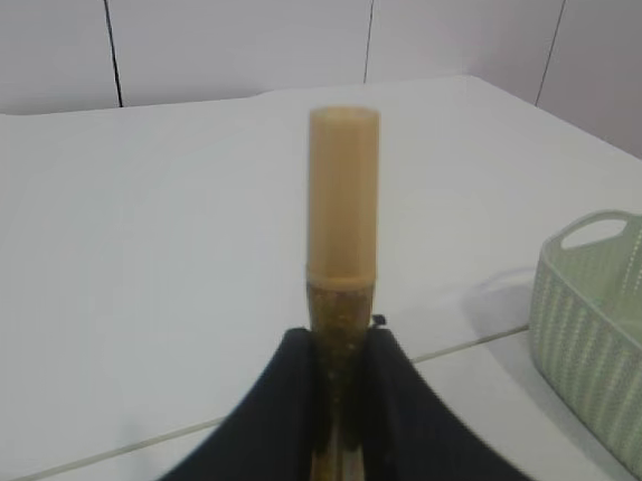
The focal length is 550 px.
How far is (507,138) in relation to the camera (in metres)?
0.770

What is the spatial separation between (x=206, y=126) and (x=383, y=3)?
0.360 metres

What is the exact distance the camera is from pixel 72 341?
40.8 cm

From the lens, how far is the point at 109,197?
0.578m

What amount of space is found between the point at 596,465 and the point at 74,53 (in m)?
0.747

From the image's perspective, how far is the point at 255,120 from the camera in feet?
2.534

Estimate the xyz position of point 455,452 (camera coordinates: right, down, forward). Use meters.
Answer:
(0.018, 0.028, 0.074)

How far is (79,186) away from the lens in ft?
1.949

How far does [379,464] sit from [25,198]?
572mm

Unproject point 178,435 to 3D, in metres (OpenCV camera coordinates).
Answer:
(-0.088, 0.121, 0.348)

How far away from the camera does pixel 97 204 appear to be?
0.566 meters

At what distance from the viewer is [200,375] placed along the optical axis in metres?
0.388

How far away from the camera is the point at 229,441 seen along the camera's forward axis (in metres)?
0.078

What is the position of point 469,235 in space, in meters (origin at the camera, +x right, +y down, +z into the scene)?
(0.150, -0.005, 0.555)

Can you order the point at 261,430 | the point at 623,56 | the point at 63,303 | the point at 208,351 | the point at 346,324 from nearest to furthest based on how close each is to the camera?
the point at 261,430
the point at 346,324
the point at 208,351
the point at 63,303
the point at 623,56

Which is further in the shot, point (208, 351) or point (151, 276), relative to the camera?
point (151, 276)

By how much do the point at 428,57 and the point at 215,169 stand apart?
1.650 feet

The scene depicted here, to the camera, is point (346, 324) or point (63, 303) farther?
point (63, 303)

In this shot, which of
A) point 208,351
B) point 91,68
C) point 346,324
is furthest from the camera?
point 91,68

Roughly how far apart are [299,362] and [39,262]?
17.71 inches

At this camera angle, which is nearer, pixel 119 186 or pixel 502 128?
pixel 119 186

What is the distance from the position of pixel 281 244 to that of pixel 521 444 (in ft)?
0.879

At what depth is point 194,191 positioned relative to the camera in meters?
0.598
